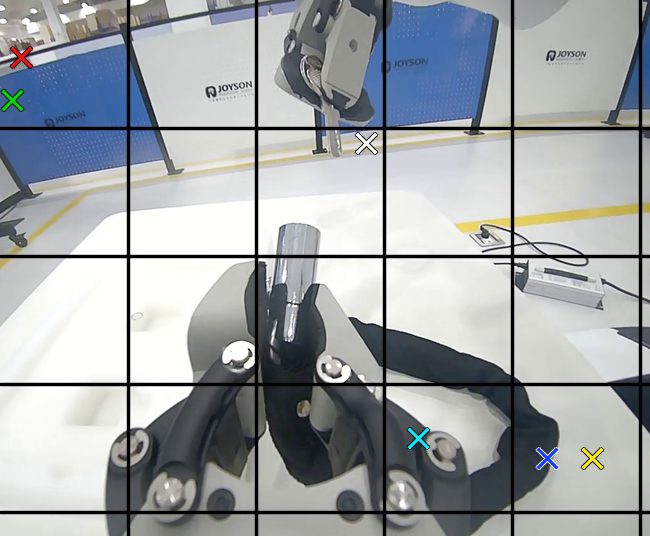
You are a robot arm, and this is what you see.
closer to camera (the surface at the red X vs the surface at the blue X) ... The surface at the blue X.
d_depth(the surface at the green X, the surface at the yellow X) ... 6.9 feet.
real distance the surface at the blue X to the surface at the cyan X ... 0.6 feet.
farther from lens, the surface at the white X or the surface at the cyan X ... The surface at the white X.
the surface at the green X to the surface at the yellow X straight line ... 13.0 feet.
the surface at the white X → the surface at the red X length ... 10.3 feet.
